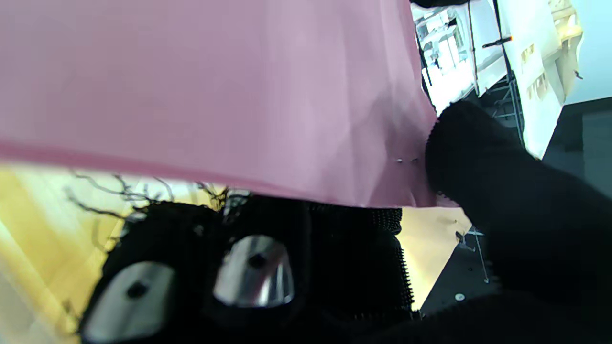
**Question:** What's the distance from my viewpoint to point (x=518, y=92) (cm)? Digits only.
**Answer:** 128.8

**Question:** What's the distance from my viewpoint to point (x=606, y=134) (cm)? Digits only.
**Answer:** 338.8

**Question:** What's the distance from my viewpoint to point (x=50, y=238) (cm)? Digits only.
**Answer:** 33.9

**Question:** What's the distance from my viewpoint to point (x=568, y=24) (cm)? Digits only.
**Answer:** 195.5

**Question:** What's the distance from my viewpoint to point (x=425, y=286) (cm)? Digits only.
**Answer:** 88.0

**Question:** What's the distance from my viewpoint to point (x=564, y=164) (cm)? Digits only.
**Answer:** 353.6

